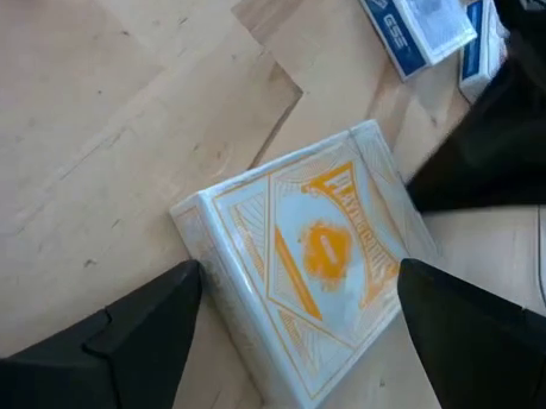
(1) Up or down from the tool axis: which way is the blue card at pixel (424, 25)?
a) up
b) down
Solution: a)
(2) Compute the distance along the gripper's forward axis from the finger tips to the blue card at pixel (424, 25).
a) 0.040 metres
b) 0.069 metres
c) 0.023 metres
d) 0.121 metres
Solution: d)
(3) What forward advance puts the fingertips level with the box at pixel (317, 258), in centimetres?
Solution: 0.6 centimetres
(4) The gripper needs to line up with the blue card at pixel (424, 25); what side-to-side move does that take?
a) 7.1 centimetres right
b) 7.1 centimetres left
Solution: a)
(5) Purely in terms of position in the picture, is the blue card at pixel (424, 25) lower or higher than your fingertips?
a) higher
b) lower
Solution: a)
